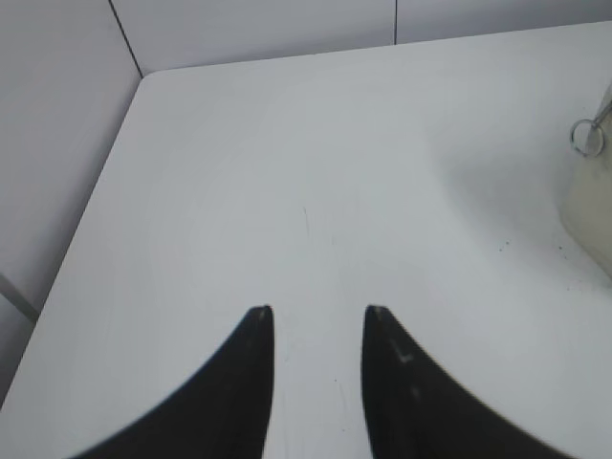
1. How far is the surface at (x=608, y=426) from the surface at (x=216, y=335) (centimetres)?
about 29.1 cm
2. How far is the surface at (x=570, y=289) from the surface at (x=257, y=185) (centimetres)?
about 31.0 cm
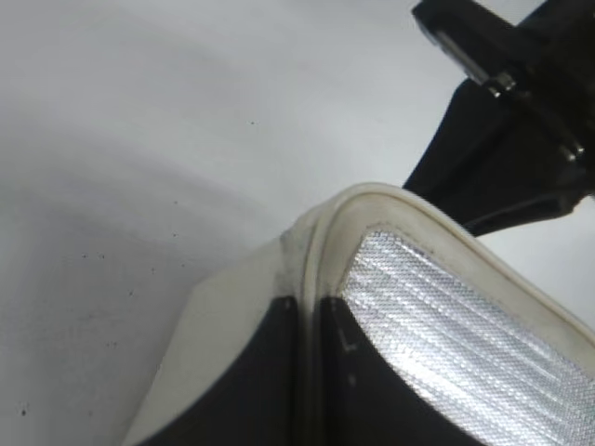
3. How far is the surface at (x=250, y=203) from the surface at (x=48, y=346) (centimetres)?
about 13.1 cm
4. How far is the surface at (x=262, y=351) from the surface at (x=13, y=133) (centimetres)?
about 22.9 cm
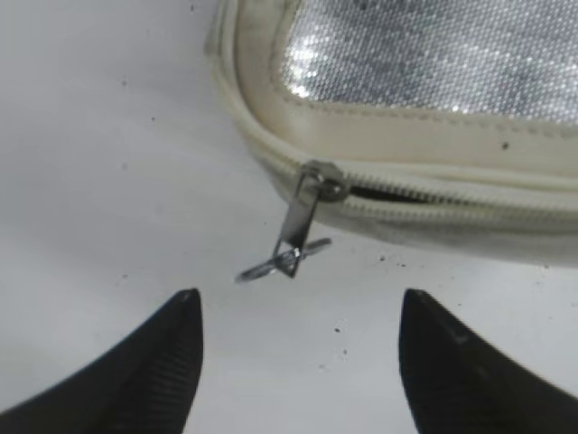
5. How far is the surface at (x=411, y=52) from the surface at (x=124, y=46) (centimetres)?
about 21.1 cm
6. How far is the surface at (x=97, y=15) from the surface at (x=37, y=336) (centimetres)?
about 19.1 cm
